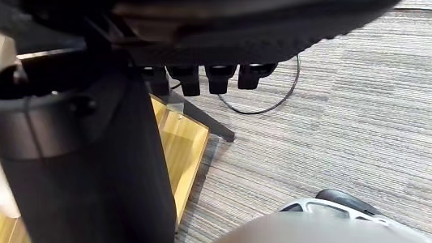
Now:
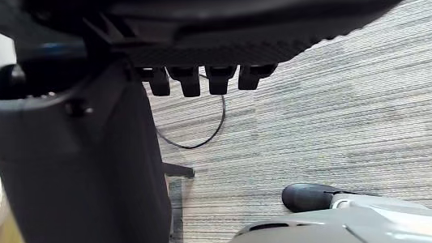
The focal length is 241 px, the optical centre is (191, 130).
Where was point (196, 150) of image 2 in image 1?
[245, 117]
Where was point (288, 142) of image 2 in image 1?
[349, 146]
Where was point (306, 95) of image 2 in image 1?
[394, 104]
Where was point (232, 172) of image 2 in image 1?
[273, 152]
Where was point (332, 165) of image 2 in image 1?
[385, 188]
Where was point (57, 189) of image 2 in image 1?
on the gripper
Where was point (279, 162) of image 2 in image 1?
[328, 162]
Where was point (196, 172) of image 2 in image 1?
[236, 138]
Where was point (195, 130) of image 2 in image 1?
[252, 97]
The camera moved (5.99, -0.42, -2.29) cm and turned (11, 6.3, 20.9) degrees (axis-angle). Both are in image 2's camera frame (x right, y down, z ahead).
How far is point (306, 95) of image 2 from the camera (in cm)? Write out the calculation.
In image 1: (394, 104)
Lens distortion: small
Without the rotation = (394, 104) rotated by (-11, -6.3, -20.9) degrees = (336, 91)
Shift in x = 336 - 306 = 30 px
Pixels from centre = 336 - 191 = 145 px
Depth = (focal length * move right - pixels from centre * move ahead) / shift = (241 * 5.99 - 145 * (-2.29)) / 30 = (1443.59 - (-332.05)) / 30 = 1775.64 / 30 = 59.2 cm
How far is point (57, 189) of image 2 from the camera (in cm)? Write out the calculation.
In image 1: it moves with the camera, so can't triangulate
Depth: about 4.3 cm
